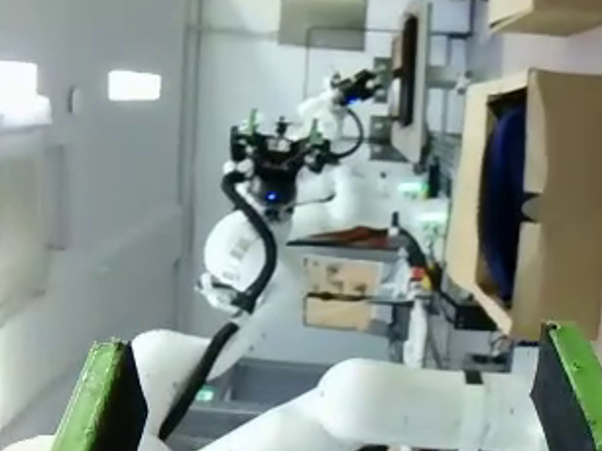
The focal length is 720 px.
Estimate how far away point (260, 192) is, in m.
1.093
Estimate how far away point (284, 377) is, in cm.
465.0
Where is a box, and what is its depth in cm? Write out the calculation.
Pixel: (571, 111)
Endpoints: (517, 337), (545, 72)
Apparent span = sqrt((545 - 517)**2 + (337 - 72)**2) = 266 px
Real span ~ 23.5 cm
Depth = focal length * real span / apparent span = 720 * 23.5 / 266 = 63.6 cm
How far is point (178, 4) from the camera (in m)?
5.283
